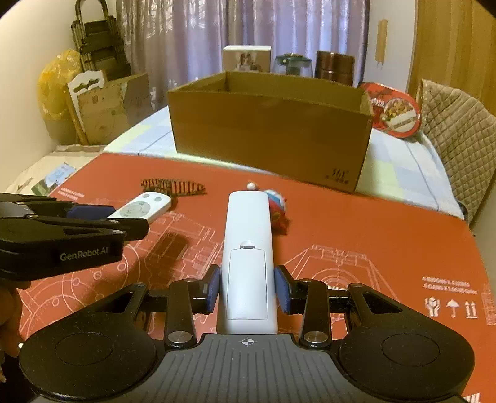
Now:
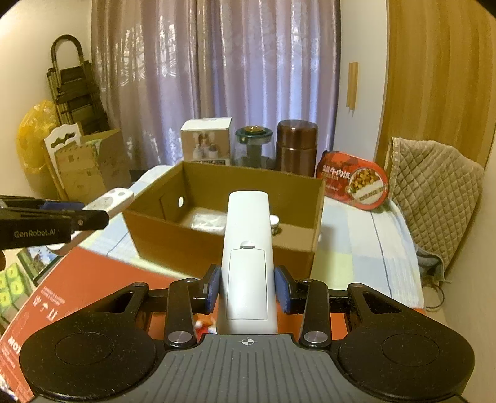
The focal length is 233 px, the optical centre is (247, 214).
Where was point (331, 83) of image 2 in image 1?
[359, 42]
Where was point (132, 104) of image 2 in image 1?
[158, 54]
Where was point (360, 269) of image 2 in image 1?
[402, 176]
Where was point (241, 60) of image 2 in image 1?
[271, 16]
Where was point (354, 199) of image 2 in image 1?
[389, 126]
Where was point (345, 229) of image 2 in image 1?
[383, 147]
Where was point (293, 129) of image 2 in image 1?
[332, 54]
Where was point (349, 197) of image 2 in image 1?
[383, 125]
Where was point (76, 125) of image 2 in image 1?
[100, 72]
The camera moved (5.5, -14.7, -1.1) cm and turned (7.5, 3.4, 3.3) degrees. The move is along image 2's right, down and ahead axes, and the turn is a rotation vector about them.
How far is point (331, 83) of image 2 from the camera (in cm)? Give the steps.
Match in image 1: (359, 42)
Lens distortion: too large to triangulate
Depth ≈ 115.8 cm
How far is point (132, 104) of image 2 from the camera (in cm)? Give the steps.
Match in image 1: (158, 54)
Lens distortion: too large to triangulate
Depth ≈ 148.3 cm
